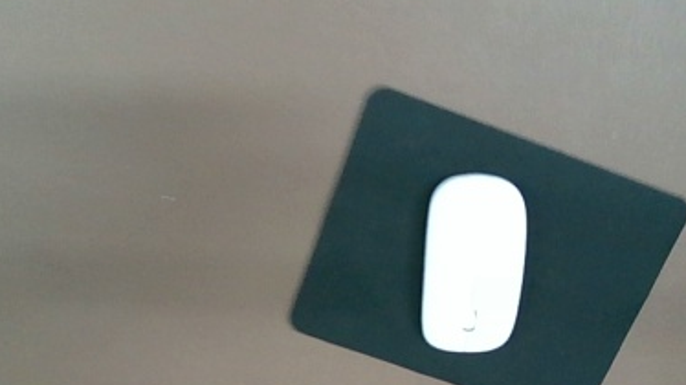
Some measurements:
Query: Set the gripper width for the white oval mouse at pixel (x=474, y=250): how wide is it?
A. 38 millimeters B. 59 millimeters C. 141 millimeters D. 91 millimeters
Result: B
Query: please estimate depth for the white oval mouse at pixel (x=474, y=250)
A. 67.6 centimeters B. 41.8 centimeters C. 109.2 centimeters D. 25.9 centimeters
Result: B
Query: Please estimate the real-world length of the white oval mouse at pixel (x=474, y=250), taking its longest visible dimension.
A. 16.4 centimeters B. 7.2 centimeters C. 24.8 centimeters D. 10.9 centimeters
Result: D
